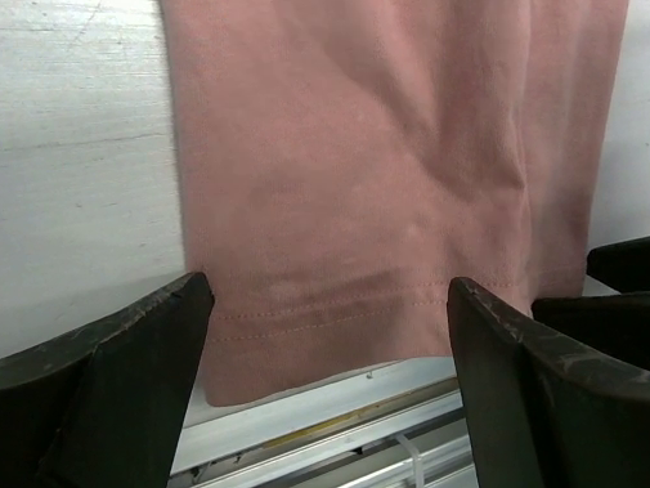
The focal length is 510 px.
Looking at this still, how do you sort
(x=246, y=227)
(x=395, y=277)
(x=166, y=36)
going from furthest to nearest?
(x=395, y=277), (x=246, y=227), (x=166, y=36)

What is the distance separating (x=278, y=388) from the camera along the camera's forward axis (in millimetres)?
173

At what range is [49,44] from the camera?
0.12 m

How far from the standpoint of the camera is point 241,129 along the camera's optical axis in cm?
14.6

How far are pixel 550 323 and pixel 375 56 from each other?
0.11 m

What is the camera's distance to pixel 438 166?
176mm

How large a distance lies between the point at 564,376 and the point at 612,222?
178 millimetres

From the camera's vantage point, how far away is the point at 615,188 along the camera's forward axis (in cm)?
21.7

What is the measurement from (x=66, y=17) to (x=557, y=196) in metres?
0.18

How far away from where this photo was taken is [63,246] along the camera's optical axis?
0.449 feet

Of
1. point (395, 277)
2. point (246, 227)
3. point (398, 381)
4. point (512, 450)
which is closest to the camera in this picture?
point (512, 450)

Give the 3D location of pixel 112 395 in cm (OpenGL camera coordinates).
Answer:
(-3.8, -2.8, -9.3)

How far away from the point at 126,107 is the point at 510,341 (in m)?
0.11

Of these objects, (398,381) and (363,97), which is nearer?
(363,97)

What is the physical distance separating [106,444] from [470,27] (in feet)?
0.51

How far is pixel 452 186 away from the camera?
17.9 cm

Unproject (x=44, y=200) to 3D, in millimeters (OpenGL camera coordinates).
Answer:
(-72, 11, -132)

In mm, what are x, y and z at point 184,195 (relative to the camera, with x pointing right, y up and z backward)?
(-40, 14, -145)

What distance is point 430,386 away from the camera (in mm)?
211

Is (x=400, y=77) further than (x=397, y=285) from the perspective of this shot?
No

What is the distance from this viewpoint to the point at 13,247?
0.13m

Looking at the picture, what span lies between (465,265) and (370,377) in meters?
0.06

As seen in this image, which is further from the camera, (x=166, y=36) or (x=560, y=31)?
(x=560, y=31)
